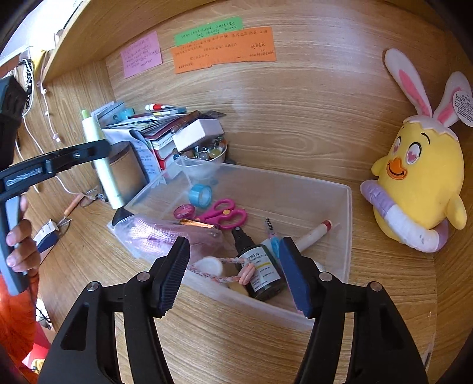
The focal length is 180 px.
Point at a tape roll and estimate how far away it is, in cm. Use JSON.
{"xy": [199, 193], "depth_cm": 27.5}
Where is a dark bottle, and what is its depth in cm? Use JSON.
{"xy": [266, 283], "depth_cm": 15.1}
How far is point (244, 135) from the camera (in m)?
0.348
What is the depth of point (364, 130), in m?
0.236
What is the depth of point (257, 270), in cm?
16.2
